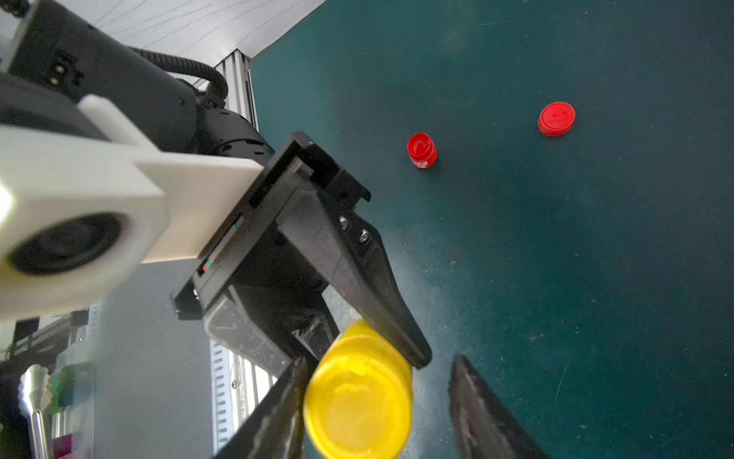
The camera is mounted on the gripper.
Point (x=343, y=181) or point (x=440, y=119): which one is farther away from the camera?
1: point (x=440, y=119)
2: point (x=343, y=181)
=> 1
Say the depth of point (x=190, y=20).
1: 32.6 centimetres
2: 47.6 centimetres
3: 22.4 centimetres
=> 2
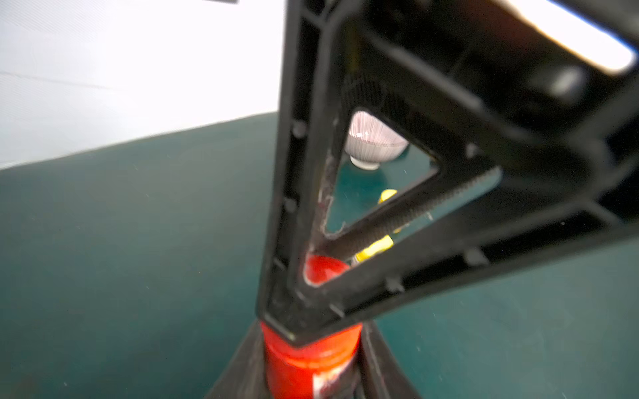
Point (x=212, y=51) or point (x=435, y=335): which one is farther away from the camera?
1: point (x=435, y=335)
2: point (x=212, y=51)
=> 2
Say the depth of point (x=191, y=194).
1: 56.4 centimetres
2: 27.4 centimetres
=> 2
